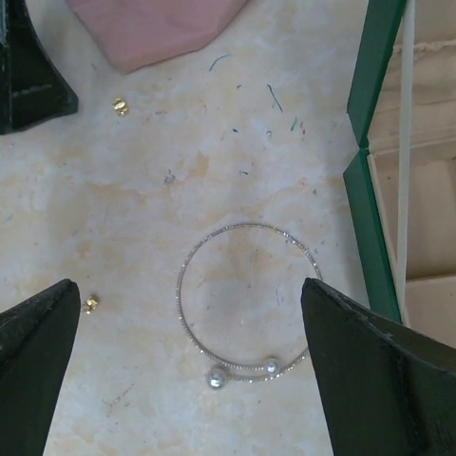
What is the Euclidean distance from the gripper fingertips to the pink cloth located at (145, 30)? ~9.8 in.
